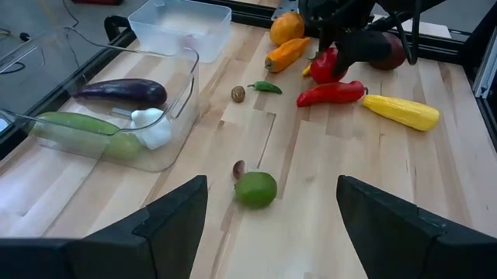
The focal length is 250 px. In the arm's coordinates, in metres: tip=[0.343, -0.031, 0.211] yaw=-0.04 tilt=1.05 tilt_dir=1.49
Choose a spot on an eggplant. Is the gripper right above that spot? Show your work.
Eggplant: pixel (120, 91)
Going straight down, the gripper lands: below the picture
Error right in the picture ≈ -0.214 m
Error up in the picture ≈ 0.270 m
Picture right, in the arm's axes = (cos(yaw), sin(yaw)) = (cos(-0.04), sin(-0.04)) = (0.999, -0.040)
Picture up, in the arm's axes = (-sin(yaw), cos(yaw)) = (0.040, 0.999)
Move = error right · picture right + error up · picture up = -0.214 · (0.999, -0.040) + 0.270 · (0.040, 0.999) = (-0.203, 0.278) m
New position = tip + move = (0.343, -0.031) + (-0.203, 0.278) = (0.140, 0.247) m
Length of the move = √((-0.203)² + 0.278²) = 0.344 m
Lined up (within 0.02 m)? 0.344 ≥ 0.02, so no
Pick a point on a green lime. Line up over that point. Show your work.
Green lime: pixel (255, 188)
Going straight down, the gripper lands: below the picture
Error right in the picture ≈ 0.006 m
Error up in the picture ≈ 0.098 m
Picture right, in the arm's axes = (cos(yaw), sin(yaw)) = (cos(-0.04), sin(-0.04)) = (0.999, -0.040)
Picture up, in the arm's axes = (-sin(yaw), cos(yaw)) = (0.040, 0.999)
Move = error right · picture right + error up · picture up = 0.006 · (0.999, -0.040) + 0.098 · (0.040, 0.999) = (0.010, 0.098) m
New position = tip + move = (0.343, -0.031) + (0.010, 0.098) = (0.353, 0.067) m
Length of the move = √(0.010² + 0.098²) = 0.099 m
Lined up to begin with (within 0.02 m)? 0.099 ≥ 0.02, so no
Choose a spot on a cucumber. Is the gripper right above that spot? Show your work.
Cucumber: pixel (74, 123)
Going straight down, the gripper lands: below the picture
Error right in the picture ≈ -0.249 m
Error up in the picture ≈ 0.188 m
Picture right, in the arm's axes = (cos(yaw), sin(yaw)) = (cos(-0.04), sin(-0.04)) = (0.999, -0.040)
Picture up, in the arm's axes = (-sin(yaw), cos(yaw)) = (0.040, 0.999)
Move = error right · picture right + error up · picture up = -0.249 · (0.999, -0.040) + 0.188 · (0.040, 0.999) = (-0.241, 0.198) m
New position = tip + move = (0.343, -0.031) + (-0.241, 0.198) = (0.102, 0.167) m
Length of the move = √((-0.241)² + 0.198²) = 0.312 m
Lined up (within 0.02 m)? 0.312 ≥ 0.02, so no
